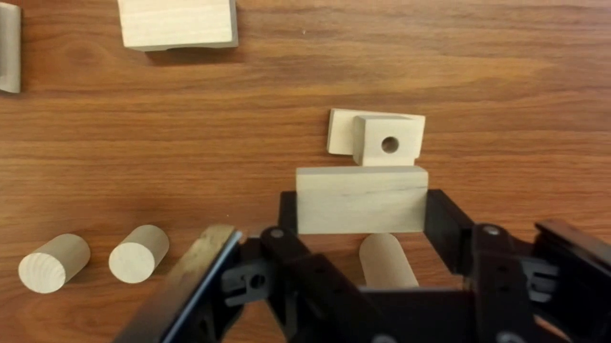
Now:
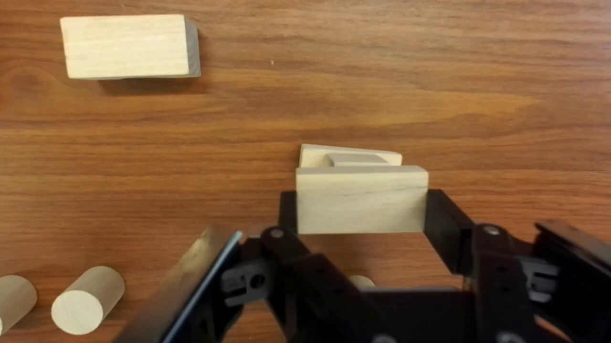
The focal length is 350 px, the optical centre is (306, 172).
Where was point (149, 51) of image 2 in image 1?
[195, 21]
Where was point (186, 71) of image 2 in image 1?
[229, 39]
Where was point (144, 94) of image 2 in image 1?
[186, 63]
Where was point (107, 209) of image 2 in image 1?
[153, 172]
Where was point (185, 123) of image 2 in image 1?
[224, 90]
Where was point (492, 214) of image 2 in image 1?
[509, 173]
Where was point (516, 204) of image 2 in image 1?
[531, 163]
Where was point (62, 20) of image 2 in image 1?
out of view
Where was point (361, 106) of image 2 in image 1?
[386, 72]
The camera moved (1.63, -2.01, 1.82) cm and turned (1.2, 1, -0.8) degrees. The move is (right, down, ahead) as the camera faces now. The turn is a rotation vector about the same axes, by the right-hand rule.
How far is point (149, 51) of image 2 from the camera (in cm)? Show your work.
In image 1: (195, 21)
Lens distortion: small
Without the rotation = (195, 21) rotated by (-1.2, -1, 0.8) degrees = (191, 27)
Parallax in x = 191 − 149 = 42 px
Pixels from centre = 191 − 306 = -115 px
Depth = (focal length × move right − pixels from centre × move ahead) ÷ parallax = (350 × 1.63 − (-115) × 1.82) ÷ 42 = (570.5 − (-209.3)) ÷ 42 = 779.8 ÷ 42 = 18.6 cm
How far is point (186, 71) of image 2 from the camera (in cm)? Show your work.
In image 1: (229, 39)
Lens distortion: small
Without the rotation = (229, 39) rotated by (-1.2, -1, 0.8) degrees = (225, 46)
Parallax in x = 225 − 186 = 39 px
Pixels from centre = 225 − 306 = -81 px
Depth = (focal length × move right − pixels from centre × move ahead) ÷ parallax = (350 × 1.63 − (-81) × 1.82) ÷ 39 = (570.5 − (-147.42)) ÷ 39 = 717.92 ÷ 39 = 18.4 cm
